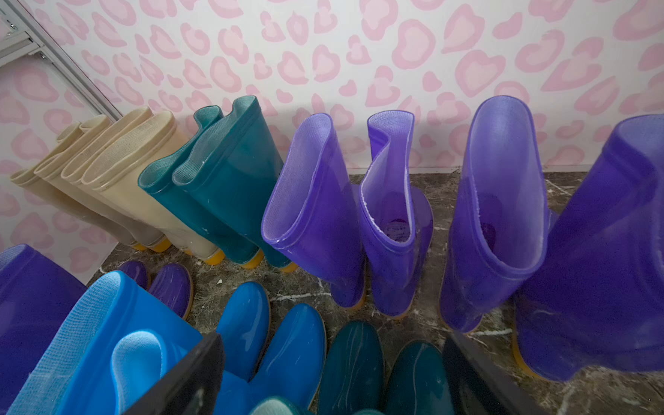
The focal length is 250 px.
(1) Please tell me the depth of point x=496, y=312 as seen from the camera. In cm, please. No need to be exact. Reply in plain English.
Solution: Point x=496, y=312 appears at a camera distance of 38 cm.
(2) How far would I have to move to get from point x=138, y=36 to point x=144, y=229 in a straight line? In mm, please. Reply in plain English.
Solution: The distance separating point x=138, y=36 and point x=144, y=229 is roughly 382 mm.
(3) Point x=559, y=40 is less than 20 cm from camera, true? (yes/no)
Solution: no
